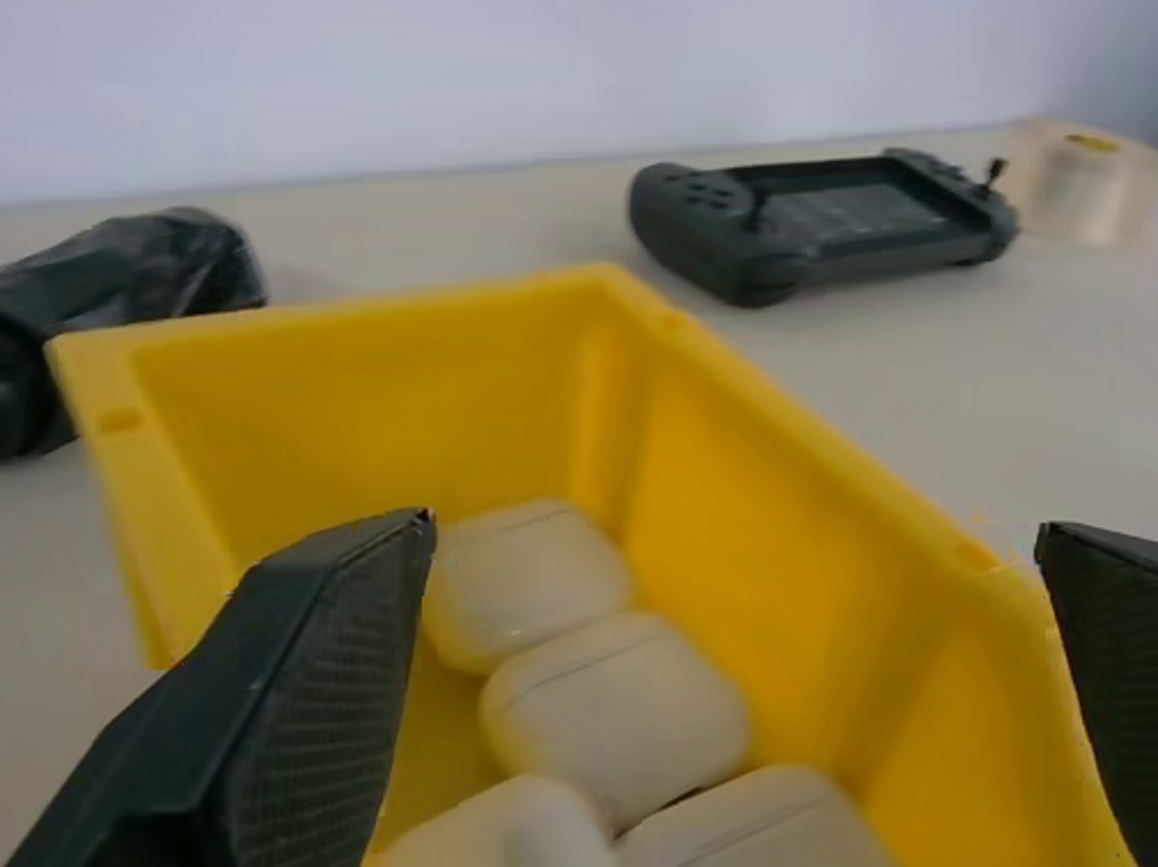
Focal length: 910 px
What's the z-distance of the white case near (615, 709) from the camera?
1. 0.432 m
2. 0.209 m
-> 2.
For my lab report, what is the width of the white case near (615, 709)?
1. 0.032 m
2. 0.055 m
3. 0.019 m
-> 2.
